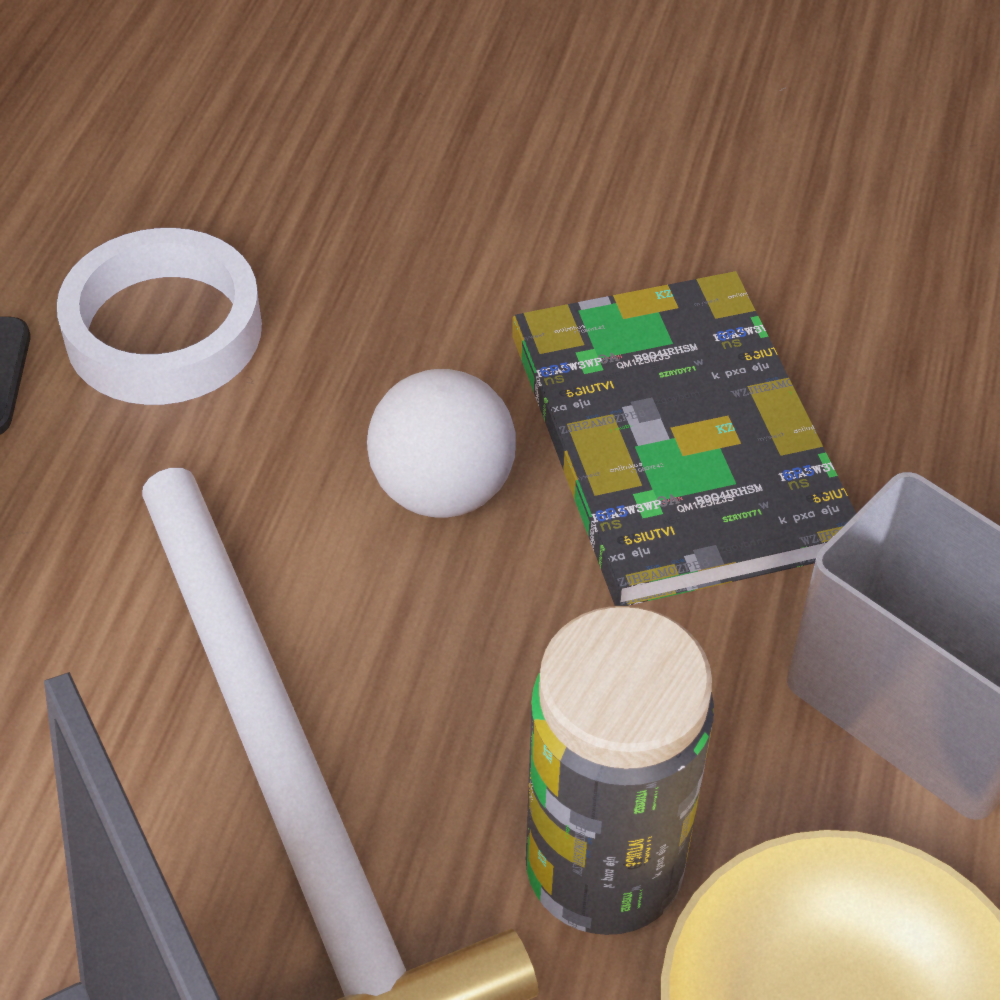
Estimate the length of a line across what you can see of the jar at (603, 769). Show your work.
Physical span ≈ 6.2 cm
Edges: (529, 767), (702, 773)
Span in pixels = √((702 - 529)² + (773 - 767)²) = 173 px
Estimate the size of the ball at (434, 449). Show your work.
Physical span ≈ 6.6 cm
Edges: (389, 495), (493, 390)
Span in pixels = √((493 - 389)² + (495 - 390)²) = 148 px
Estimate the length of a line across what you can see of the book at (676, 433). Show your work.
Physical span ≈ 12.1 cm
Edges: (566, 476), (794, 389)
Span in pixels = √((794 - 566)² + (476 - 389)²) = 244 px
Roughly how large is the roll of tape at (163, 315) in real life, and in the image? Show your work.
Physical span ≈ 9.6 cm
Edges: (61, 330), (258, 302)
Span in pixels = √((258 - 61)² + (330 - 302)²) = 199 px
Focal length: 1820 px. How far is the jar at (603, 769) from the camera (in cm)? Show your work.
Distance from the camera = focal length · physical span / span in pixels = 1820 · 6.2 / 173 = 65.2 cm
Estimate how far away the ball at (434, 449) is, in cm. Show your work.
Distance from the camera = focal length · physical span / span in pixels = 1820 · 6.6 / 148 = 81.2 cm
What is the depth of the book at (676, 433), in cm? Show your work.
Distance from the camera = focal length · physical span / span in pixels = 1820 · 12.1 / 244 = 90.3 cm
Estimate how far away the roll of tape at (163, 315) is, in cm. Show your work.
Distance from the camera = focal length · physical span / span in pixels = 1820 · 9.6 / 199 = 87.8 cm
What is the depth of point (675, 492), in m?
0.830
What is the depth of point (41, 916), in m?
0.717
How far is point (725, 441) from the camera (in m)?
0.849
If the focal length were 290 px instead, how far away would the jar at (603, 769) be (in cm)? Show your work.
Distance from the camera = focal length · physical span / span in pixels = 290 · 6.2 / 173 = 10.4 cm
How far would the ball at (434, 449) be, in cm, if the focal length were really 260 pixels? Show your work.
Distance from the camera = focal length · physical span / span in pixels = 260 · 6.6 / 148 = 11.6 cm
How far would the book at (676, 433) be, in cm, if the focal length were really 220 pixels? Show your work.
Distance from the camera = focal length · physical span / span in pixels = 220 · 12.1 / 244 = 10.9 cm
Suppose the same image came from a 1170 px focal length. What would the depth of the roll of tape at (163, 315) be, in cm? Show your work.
Distance from the camera = focal length · physical span / span in pixels = 1170 · 9.6 / 199 = 56.4 cm
